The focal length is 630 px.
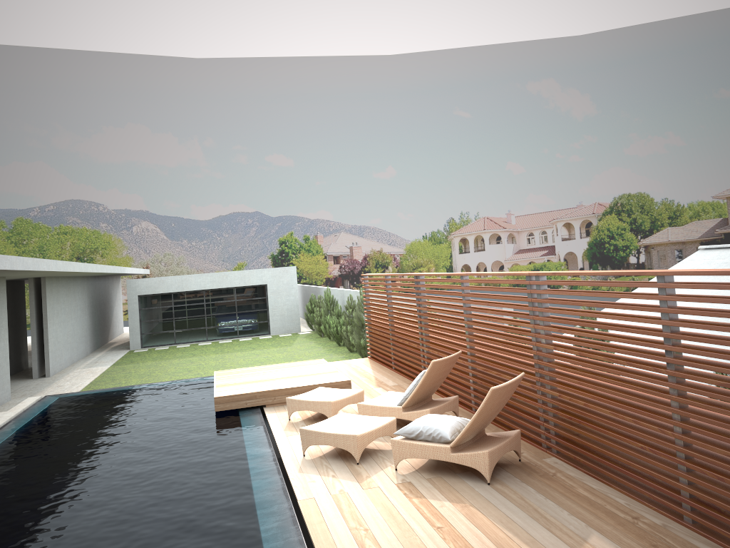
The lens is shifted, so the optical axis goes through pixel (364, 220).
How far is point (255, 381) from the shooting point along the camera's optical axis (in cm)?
999

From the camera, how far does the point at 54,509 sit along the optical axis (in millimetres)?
5664

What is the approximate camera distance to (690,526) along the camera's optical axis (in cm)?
423

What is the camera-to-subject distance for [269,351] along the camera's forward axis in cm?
2071

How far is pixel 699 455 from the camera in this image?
4107mm

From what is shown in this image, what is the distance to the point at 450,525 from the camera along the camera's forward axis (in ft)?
15.1

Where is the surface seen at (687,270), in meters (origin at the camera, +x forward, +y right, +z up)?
(4.12, 2.11, -0.32)

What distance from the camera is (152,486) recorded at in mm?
6049

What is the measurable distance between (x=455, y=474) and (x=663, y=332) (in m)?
2.35

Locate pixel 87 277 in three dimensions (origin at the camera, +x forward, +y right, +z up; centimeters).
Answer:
(2515, -1109, -224)

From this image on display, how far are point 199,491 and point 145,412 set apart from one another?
4167 millimetres

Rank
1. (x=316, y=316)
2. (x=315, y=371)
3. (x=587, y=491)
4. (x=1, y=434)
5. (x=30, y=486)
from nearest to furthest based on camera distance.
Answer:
(x=587, y=491)
(x=30, y=486)
(x=1, y=434)
(x=315, y=371)
(x=316, y=316)

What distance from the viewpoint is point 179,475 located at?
20.8ft

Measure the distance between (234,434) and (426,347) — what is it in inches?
125

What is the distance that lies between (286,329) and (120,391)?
14942mm

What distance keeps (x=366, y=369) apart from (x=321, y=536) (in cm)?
708

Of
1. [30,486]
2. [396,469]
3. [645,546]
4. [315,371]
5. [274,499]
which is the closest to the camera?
[645,546]

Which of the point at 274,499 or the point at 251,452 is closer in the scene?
the point at 274,499

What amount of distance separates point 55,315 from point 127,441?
1371 centimetres

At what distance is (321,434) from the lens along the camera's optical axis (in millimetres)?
6455

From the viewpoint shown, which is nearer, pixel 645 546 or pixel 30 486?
pixel 645 546

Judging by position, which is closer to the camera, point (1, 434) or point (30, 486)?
point (30, 486)

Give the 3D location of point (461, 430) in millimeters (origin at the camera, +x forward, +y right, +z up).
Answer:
(5927, 909, -1970)
